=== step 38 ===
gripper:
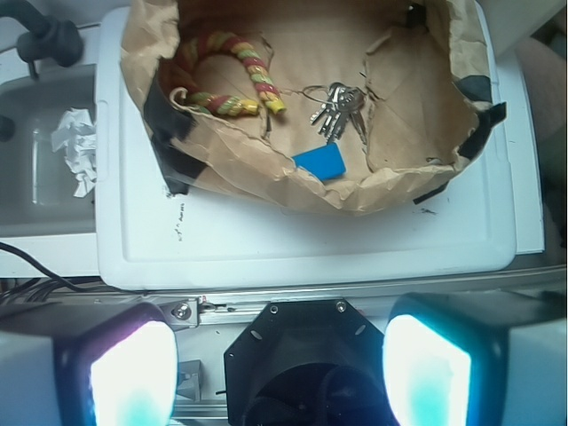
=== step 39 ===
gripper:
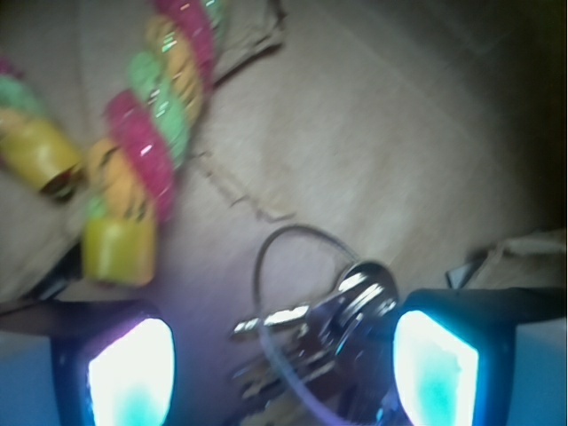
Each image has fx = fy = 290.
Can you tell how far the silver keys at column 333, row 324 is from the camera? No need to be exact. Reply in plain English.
In this image, the depth of the silver keys at column 333, row 324 is roughly 8 centimeters.
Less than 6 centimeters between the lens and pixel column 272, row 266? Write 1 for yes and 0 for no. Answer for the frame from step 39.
0
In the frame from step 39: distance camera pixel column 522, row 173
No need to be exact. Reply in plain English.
From the look of it, pixel column 522, row 173 is 10 centimeters from the camera.
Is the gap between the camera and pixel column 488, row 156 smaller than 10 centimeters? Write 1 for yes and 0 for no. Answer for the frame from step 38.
0
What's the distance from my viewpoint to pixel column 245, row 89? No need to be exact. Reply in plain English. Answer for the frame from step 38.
Along the camera's viewing axis, pixel column 245, row 89 is 28 centimeters out.
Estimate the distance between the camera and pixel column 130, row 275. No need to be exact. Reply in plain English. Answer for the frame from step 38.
Along the camera's viewing axis, pixel column 130, row 275 is 28 centimeters out.
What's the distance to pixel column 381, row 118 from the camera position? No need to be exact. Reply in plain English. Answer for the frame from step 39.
Pixel column 381, row 118 appears at a camera distance of 9 centimeters.
